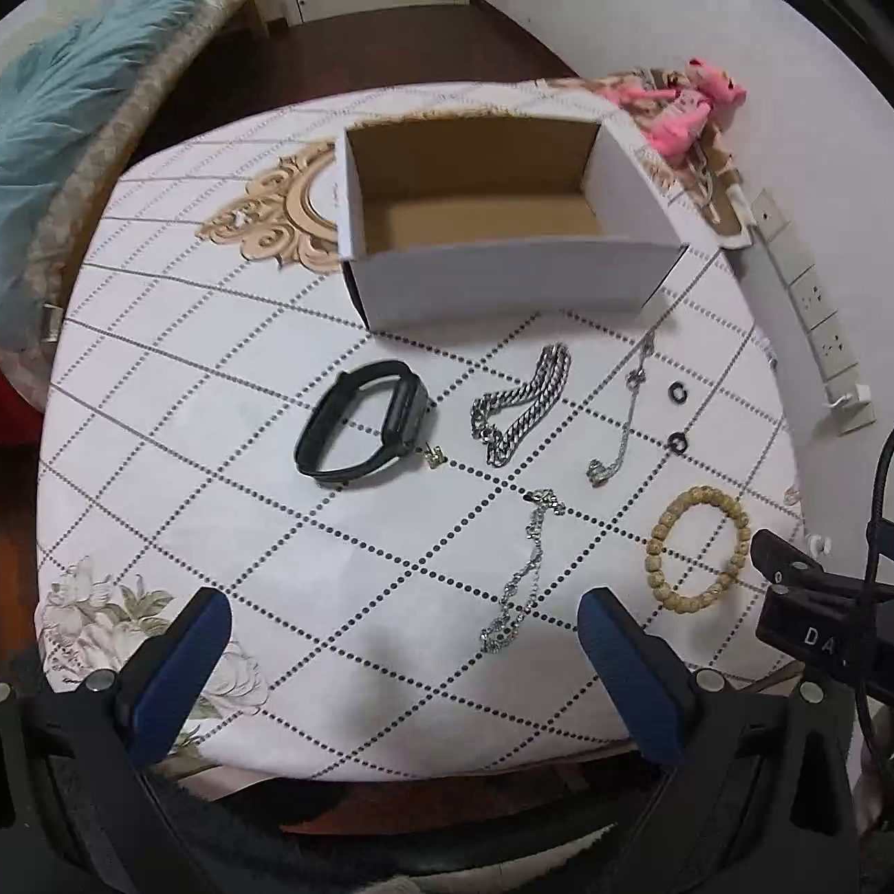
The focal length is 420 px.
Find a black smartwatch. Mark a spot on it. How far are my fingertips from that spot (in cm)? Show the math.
Where the fingertips would meet: at (400, 577), depth ≈ 13.1 cm
Black smartwatch: at (407, 408), depth ≈ 19.6 cm
Forward = object depth - fingertip depth = 19.6 - 13.1 = 6.5 cm
Right of the fingertips ≈ 0.3 cm
Down from the fingertips ≈ -6.3 cm
Total distance = sqrt(forward^2 + right^2 + down^2) = sqrt(6.5^2 + 0.3^2 + (-6.3)^2) = 9.1 cm
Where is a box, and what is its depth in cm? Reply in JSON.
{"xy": [461, 215], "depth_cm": 25.2}
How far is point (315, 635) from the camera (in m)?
0.21
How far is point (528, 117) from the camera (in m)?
0.19
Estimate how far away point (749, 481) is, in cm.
20.3
